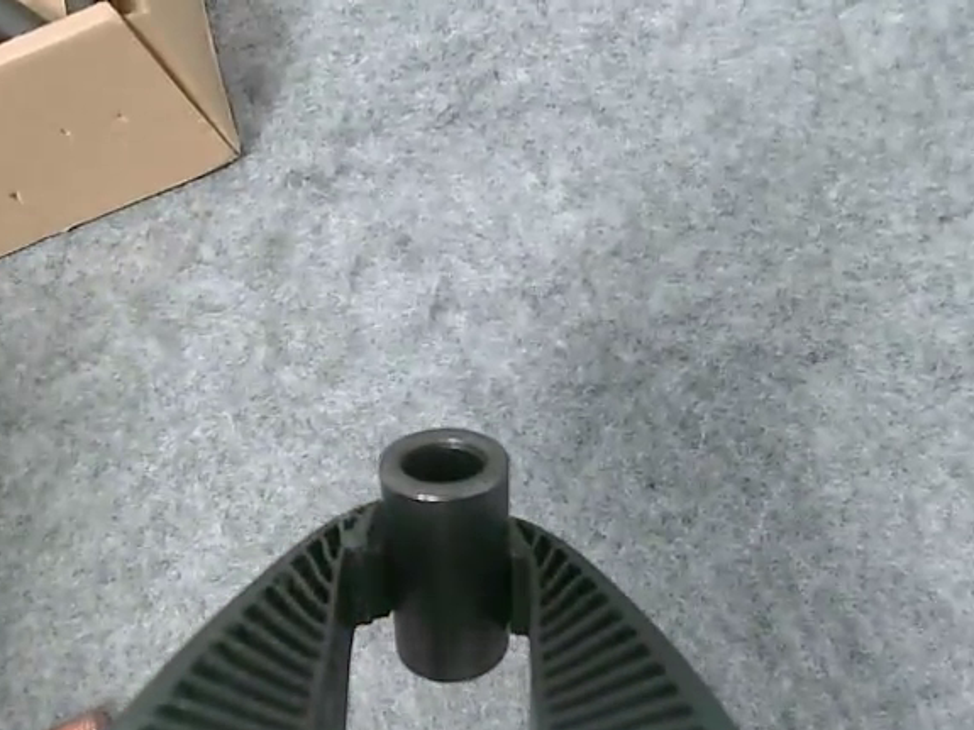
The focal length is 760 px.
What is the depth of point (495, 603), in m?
0.124
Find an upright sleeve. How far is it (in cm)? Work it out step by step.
Location: (444, 593)
Edges: (443, 429), (450, 681)
Apparent size = sqrt((450 - 443)^2 + (681 - 429)^2) = 252 px
Physical size ≈ 4.2 cm
Depth = focal length * physical size / apparent size = 760 * 4.2 / 252 = 12.7 cm
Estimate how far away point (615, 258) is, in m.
0.232
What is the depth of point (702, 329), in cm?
22.1
